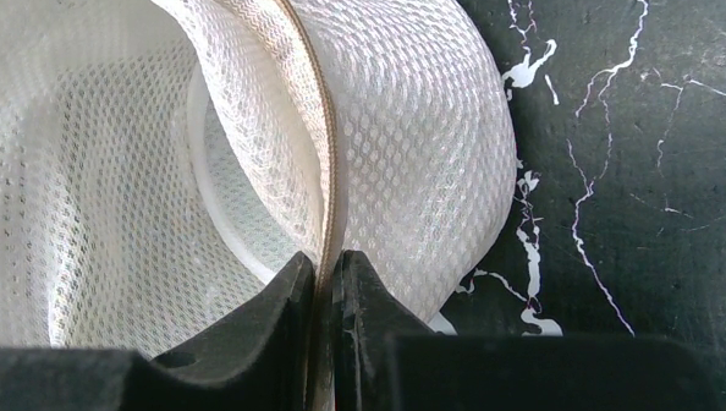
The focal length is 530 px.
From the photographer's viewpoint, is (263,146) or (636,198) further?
(636,198)

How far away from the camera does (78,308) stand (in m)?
0.164

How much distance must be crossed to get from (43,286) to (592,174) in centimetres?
18.3

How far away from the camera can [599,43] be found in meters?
0.179

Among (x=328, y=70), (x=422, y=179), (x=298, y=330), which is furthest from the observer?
(x=422, y=179)

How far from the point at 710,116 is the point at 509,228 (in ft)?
0.242

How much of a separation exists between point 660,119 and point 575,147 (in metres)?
0.027

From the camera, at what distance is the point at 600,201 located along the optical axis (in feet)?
0.600

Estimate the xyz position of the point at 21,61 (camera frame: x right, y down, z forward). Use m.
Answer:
(-0.098, -0.041, 0.148)

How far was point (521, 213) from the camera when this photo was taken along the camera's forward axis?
7.82 inches

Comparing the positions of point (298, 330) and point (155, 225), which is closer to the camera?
point (298, 330)

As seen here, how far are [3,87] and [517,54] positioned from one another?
167 millimetres

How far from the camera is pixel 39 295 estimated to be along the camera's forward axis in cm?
16.0

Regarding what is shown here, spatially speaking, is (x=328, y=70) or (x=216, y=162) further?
(x=216, y=162)

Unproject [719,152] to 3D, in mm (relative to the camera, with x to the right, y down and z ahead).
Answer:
(109, -16, 163)

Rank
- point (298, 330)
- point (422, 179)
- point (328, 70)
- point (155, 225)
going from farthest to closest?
point (155, 225) → point (422, 179) → point (328, 70) → point (298, 330)

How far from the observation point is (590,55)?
0.180m

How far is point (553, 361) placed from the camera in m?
0.034

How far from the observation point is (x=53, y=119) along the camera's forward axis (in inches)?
6.31

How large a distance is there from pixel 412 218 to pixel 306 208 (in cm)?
4.2

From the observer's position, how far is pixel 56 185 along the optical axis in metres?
0.164

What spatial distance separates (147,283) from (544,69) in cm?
15.9

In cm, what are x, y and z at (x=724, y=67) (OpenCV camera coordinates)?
(10.9, -4.2, 16.1)
